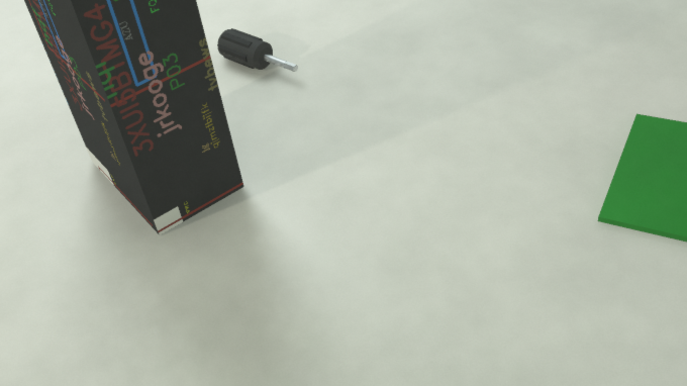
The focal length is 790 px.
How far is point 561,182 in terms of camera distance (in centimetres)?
48.8

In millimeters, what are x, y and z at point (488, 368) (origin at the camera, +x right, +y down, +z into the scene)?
(72, 87, 395)

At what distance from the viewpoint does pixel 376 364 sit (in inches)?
15.87

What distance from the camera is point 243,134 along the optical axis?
1.831 ft

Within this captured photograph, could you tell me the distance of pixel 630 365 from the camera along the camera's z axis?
388 millimetres

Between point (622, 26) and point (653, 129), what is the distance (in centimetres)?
12.9

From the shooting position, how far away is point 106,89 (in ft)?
1.365

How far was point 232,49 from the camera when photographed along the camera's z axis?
613 mm

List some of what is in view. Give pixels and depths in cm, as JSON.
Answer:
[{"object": "screwdriver", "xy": [249, 51], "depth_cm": 60.4}]

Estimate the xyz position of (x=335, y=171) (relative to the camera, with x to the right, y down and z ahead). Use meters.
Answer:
(-0.005, -0.014, 0.518)

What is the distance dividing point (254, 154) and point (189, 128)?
8.3cm

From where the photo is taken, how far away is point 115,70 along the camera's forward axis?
0.414 m

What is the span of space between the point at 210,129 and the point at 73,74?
3.39 inches

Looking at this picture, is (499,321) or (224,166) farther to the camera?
(224,166)

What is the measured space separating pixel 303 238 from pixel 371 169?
7.3 centimetres

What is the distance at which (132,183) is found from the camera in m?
0.476
